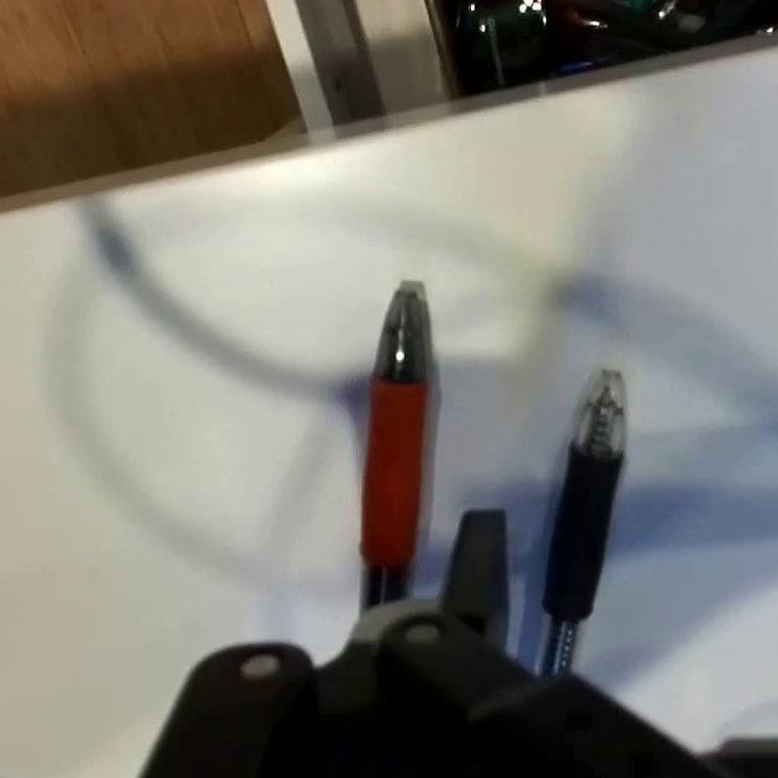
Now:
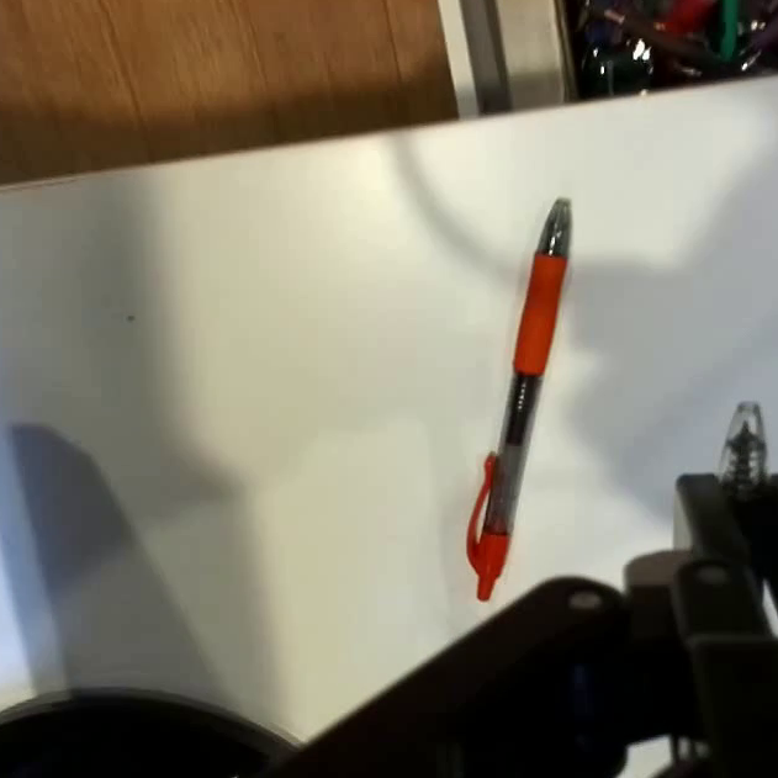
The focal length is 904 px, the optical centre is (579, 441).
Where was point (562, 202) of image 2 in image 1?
[408, 292]
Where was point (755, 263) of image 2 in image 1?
[735, 354]
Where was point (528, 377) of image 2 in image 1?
[388, 569]
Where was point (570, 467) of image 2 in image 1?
hidden
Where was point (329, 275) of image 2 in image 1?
[25, 443]
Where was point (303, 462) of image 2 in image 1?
[45, 723]
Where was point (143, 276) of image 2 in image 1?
out of view
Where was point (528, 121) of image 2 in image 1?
[332, 160]
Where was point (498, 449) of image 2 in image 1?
hidden
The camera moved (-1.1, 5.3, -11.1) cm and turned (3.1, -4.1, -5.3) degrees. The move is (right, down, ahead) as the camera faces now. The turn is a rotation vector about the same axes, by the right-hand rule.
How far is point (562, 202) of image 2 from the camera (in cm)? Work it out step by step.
Same point in image 1: (408, 292)
Lens distortion: small
Without the rotation = (408, 292) rotated by (-3.1, 4.1, 5.3) degrees = (487, 331)
Shift in y = 331 − 202 = 129 px
Pixels from centre = 331 − 441 = -110 px
Depth = (focal length × move down − pixels from centre × move ahead) / shift = (904 × 5.3 − (-110) × (-11.1)) / 129 = (4791.2 − 1221) / 129 = 3570.2 / 129 = 27.7 cm
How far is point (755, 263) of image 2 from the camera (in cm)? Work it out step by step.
Same point in image 1: (735, 354)
Lens distortion: small
Without the rotation = (735, 354) rotated by (-3.1, 4.1, 5.3) degrees = (807, 420)
Shift in y = 420 − 263 = 157 px
Pixels from centre = 420 − 441 = -21 px
Depth = (focal length × move down − pixels from centre × move ahead) / shift = (904 × 5.3 − (-21) × (-11.1)) / 157 = (4791.2 − 233.1) / 157 = 4558.1 / 157 = 29.0 cm
